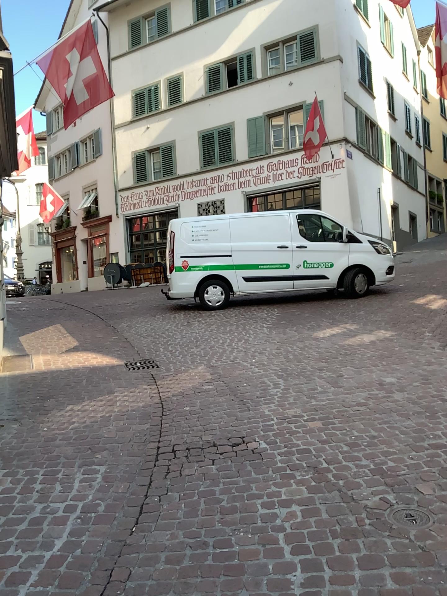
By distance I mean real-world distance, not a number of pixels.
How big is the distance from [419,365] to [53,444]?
3273mm

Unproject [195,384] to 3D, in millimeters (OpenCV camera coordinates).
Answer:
(-274, 836, 4691)

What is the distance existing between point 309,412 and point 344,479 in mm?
1073

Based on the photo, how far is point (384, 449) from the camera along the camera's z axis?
2.96 meters

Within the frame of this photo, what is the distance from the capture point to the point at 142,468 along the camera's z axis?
119 inches

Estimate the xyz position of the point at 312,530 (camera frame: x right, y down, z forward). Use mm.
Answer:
(393, 1054, 2217)

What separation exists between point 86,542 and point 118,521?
0.20 m

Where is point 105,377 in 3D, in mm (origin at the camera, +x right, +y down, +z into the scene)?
(-1204, 814, 4965)

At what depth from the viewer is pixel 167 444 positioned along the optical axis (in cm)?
333

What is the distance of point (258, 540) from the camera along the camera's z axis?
2.19 meters

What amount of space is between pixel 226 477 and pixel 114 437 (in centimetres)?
104

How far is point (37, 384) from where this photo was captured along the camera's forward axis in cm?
471

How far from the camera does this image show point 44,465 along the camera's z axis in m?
3.09

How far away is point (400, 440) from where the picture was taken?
3.08 m

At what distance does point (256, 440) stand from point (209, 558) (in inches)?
48.8

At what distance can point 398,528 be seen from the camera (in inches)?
85.5

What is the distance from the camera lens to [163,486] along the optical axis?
2.76 meters
